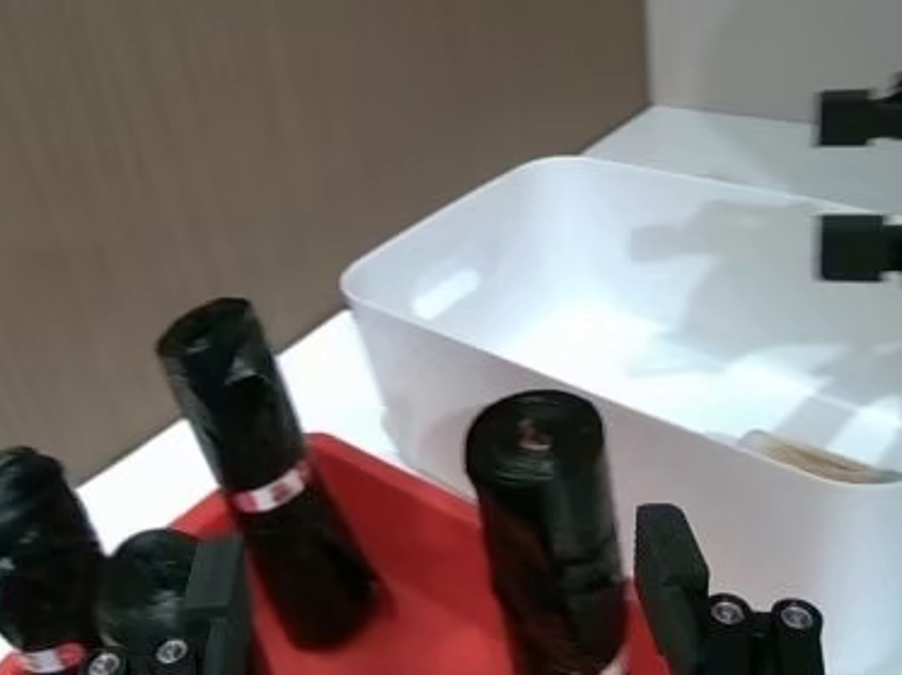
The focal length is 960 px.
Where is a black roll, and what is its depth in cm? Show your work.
Position in the image: (214, 349)
Endpoints: (229, 493), (308, 457)
Size in the image = √((308 - 229)² + (493 - 457)²) = 87 px
Actual size ≈ 3.5 cm
Depth = focal length × actual size / size in the image = 960 × 3.5 / 87 = 38.6 cm
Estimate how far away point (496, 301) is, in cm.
60.3
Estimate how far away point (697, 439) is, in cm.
35.4
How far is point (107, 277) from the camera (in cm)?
55.8
